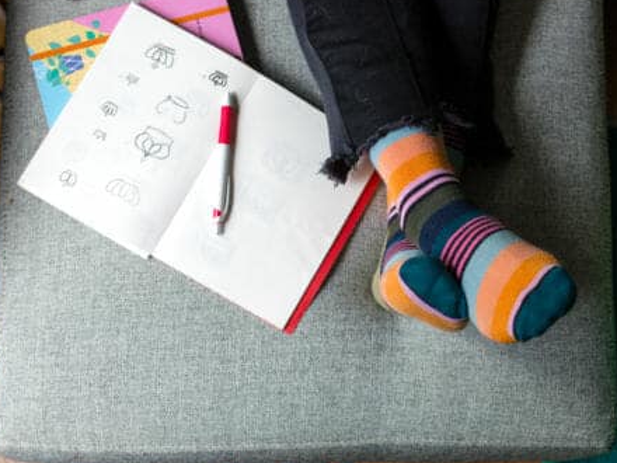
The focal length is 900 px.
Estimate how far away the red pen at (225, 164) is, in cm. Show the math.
Opposite edges: (230, 93), (219, 234)
True size parallel to the image plane ≈ 13.8 cm
Apparent size = √((230 − 219)² + (234 − 93)²) = 141 px
Depth = focal length × true size / apparent size = 900 × 13.8 / 141 = 88.1 cm
